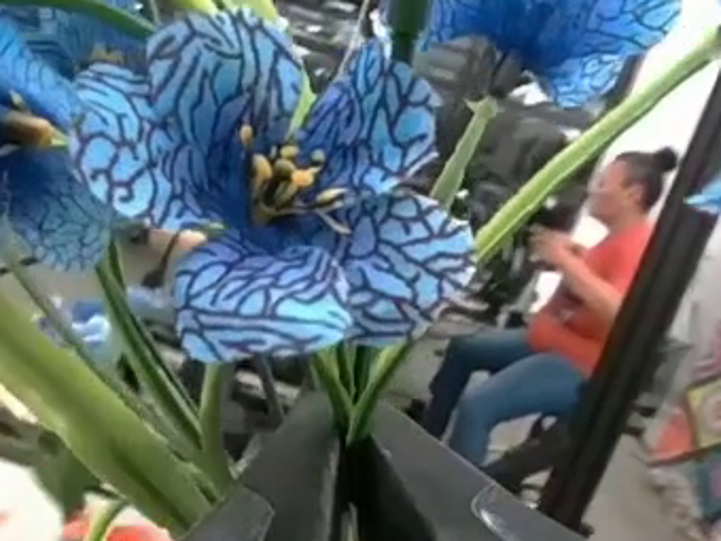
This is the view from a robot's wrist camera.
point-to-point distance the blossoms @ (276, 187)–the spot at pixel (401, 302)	2 centimeters
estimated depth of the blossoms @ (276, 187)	9 centimeters
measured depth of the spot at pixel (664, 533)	331 centimeters
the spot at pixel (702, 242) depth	60 centimeters
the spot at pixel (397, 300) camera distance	9 centimeters
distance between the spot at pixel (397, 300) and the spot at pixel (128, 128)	4 centimeters
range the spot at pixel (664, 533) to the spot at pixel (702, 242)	319 centimeters
